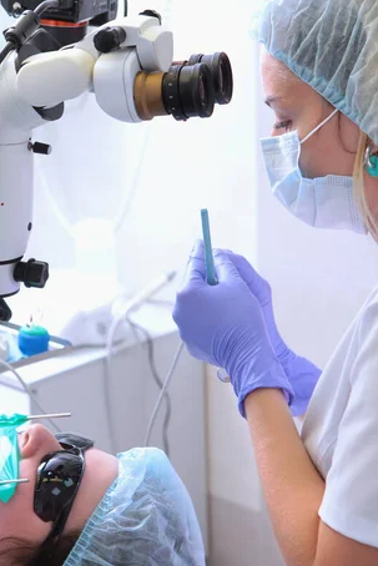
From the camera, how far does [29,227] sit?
4.22ft

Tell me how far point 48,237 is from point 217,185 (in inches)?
24.3

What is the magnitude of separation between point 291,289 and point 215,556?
0.83m

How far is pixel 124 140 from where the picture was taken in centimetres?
259

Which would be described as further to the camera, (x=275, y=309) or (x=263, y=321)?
(x=275, y=309)

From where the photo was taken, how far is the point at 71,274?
245 centimetres

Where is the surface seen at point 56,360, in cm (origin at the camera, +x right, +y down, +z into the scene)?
(-28, 17, 215)

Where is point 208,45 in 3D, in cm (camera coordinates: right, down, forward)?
(5, -55, 233)

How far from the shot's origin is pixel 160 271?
2634 mm

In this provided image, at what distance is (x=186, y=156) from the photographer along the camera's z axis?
2467 mm

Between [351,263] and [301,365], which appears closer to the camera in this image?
[301,365]

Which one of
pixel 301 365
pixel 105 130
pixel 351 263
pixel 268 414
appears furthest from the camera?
pixel 105 130

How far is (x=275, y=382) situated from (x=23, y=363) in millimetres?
843

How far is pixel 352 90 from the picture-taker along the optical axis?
1.22 metres

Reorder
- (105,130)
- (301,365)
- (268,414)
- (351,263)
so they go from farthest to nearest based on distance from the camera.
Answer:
(105,130) > (351,263) > (301,365) > (268,414)

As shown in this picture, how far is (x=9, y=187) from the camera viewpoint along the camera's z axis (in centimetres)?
122

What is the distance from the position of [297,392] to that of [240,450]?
1014mm

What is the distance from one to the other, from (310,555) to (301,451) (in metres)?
0.14

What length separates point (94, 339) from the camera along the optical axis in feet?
7.36

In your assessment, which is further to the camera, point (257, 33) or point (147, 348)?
point (147, 348)

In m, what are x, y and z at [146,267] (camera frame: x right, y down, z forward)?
(-0.11, -0.04, 2.67)

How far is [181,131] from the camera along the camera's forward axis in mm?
2455

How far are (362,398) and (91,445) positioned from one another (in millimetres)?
499
